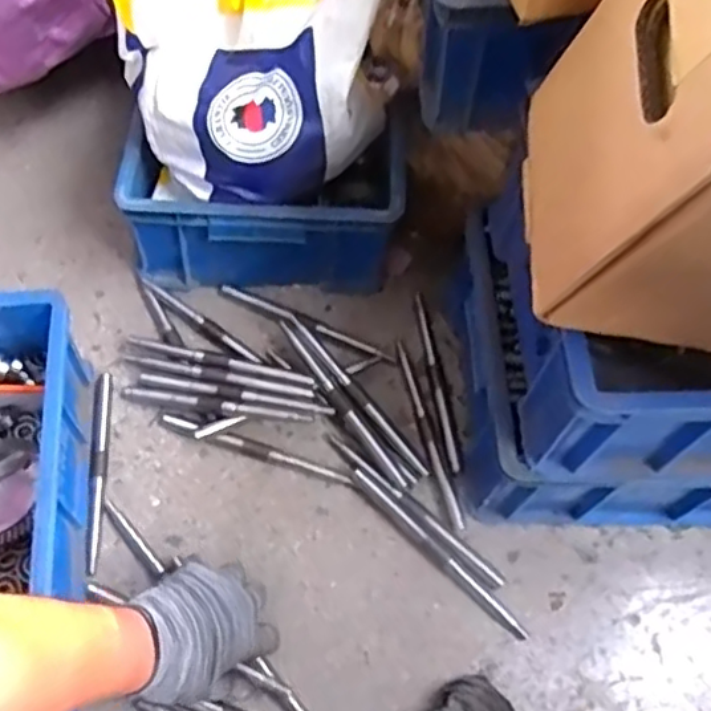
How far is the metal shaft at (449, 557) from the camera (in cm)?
75.3
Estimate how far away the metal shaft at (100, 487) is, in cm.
80.9
